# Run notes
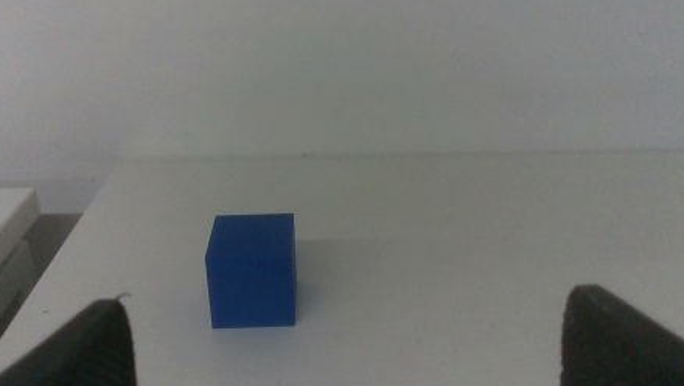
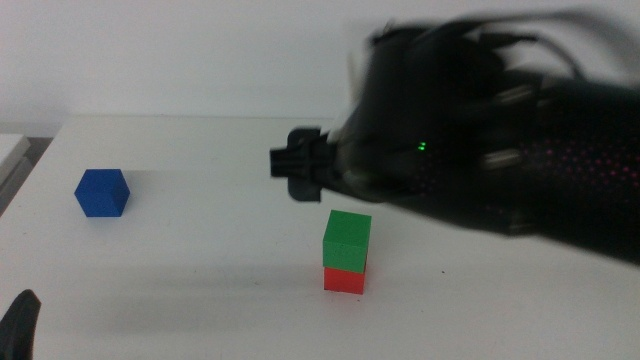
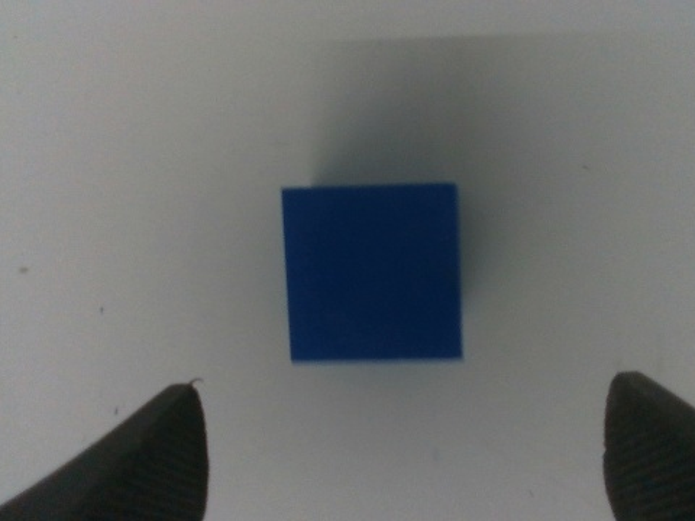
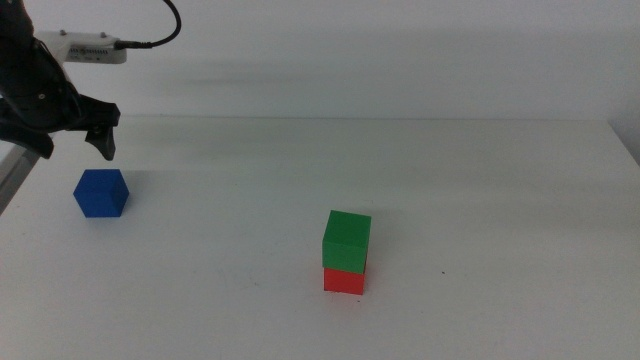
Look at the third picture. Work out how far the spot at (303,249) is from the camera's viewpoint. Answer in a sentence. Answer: From where the picture was taken, the spot at (303,249) is about 19.2 cm away.
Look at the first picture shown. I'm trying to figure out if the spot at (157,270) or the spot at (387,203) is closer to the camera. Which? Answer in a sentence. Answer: Measured from the camera, the closer of the spot at (157,270) and the spot at (387,203) is the spot at (157,270).
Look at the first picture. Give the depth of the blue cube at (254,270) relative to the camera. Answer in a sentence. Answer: The image puts the blue cube at (254,270) at a depth of 40.8 cm.
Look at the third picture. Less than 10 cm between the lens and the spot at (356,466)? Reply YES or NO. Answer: NO
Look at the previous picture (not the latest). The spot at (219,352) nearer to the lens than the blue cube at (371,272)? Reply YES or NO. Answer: NO
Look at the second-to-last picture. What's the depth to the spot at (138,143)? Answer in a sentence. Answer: The z-distance from the camera to the spot at (138,143) is 24.2 cm.
